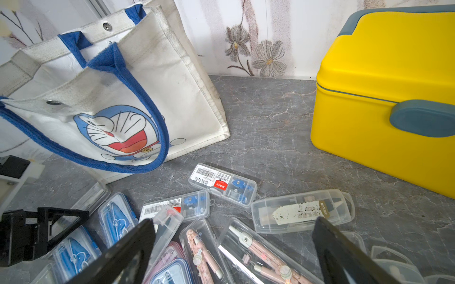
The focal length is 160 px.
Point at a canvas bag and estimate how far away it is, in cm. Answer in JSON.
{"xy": [127, 111], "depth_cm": 23.0}
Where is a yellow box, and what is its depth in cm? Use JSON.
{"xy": [386, 79], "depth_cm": 15.3}
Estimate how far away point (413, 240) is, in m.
0.189
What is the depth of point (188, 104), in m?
0.282
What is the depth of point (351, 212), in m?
0.217
